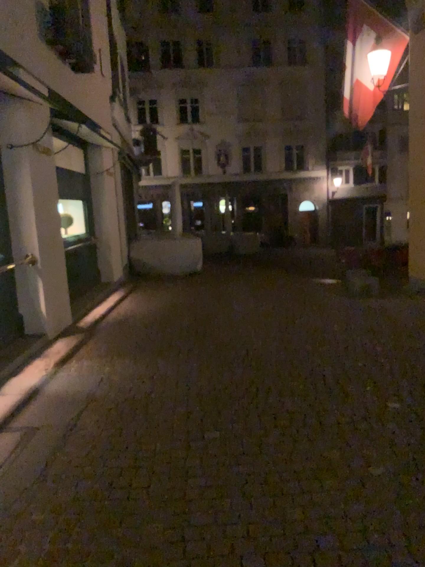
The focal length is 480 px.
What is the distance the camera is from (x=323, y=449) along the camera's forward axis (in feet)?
9.59

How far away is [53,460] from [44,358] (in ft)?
6.99

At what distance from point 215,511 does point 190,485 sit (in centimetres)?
27

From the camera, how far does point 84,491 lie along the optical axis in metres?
2.55

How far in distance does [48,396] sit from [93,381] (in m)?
0.45

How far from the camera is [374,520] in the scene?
2266 millimetres

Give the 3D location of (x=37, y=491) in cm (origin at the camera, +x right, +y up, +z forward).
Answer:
(-93, -114, 254)

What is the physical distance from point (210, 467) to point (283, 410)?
93cm

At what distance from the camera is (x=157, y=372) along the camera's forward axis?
14.6 ft

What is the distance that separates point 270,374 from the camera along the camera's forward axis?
428 centimetres

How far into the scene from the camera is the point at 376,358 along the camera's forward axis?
456 cm

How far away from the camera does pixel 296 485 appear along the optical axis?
2.57m

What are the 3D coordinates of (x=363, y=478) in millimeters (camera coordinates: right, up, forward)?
(830, -1101, 2604)

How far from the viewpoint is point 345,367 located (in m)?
4.36

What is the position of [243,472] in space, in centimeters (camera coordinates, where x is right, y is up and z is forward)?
(18, -111, 272)

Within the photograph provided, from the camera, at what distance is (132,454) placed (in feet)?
9.65
